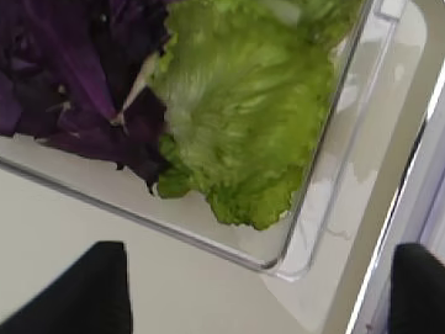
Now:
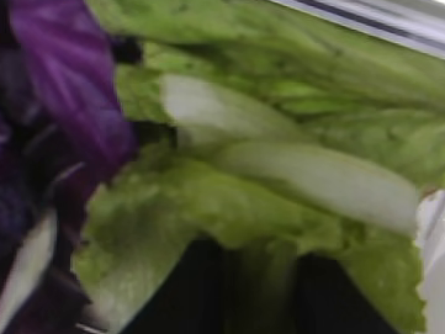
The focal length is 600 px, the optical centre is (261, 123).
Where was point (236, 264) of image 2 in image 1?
moved
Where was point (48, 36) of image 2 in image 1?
out of view
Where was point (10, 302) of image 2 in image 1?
[136, 88]
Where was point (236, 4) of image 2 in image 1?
out of view
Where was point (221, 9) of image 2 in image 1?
out of view
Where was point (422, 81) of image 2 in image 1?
out of view
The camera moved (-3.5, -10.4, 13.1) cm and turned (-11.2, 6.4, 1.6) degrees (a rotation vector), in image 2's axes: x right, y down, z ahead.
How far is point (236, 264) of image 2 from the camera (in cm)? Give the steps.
Match in image 1: it moved, so can't triangulate
Estimated depth: about 10.2 cm
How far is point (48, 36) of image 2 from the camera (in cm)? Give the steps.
Match in image 1: out of view, so can't triangulate
Estimated depth: about 11.6 cm
